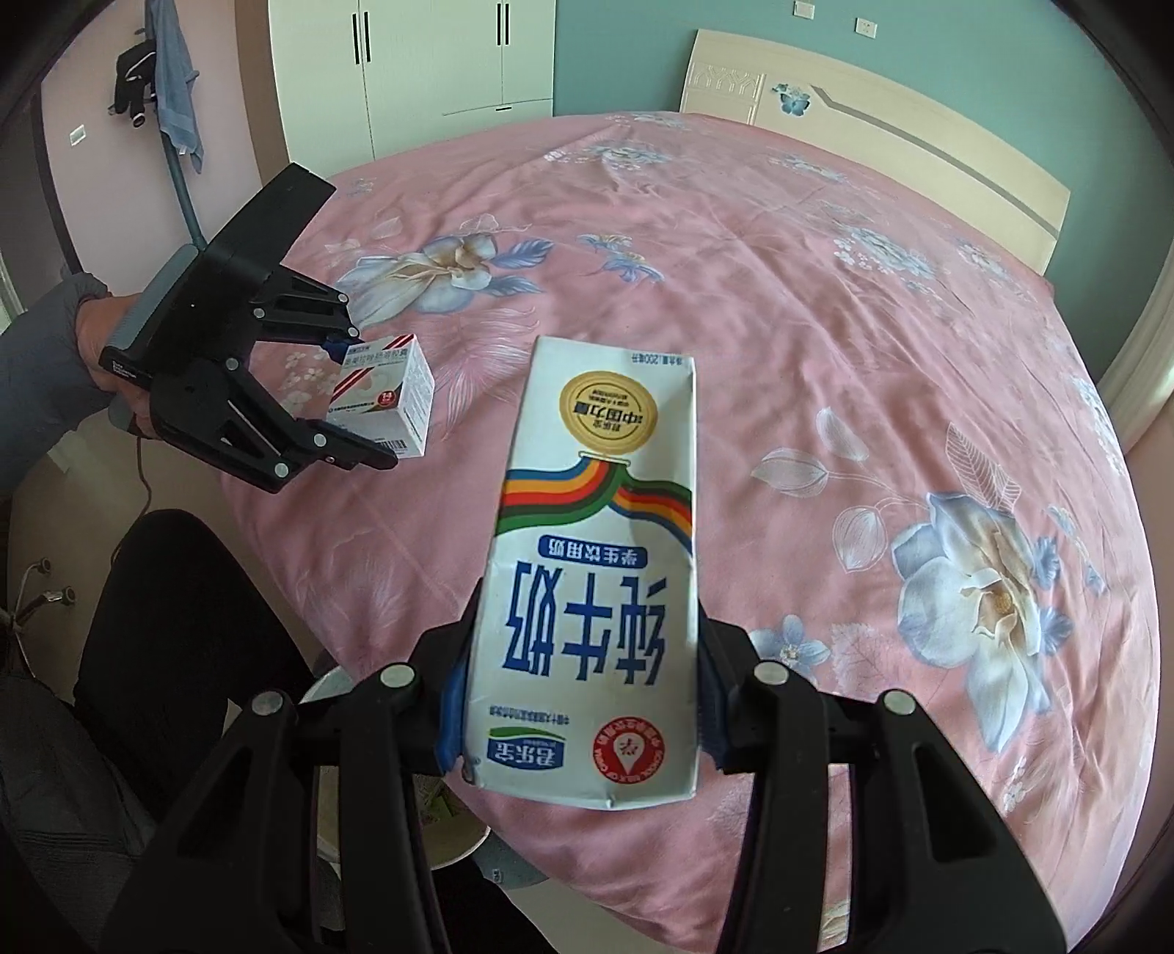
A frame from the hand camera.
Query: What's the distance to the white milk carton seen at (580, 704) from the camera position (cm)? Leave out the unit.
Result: 8.2
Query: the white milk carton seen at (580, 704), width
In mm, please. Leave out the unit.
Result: 45
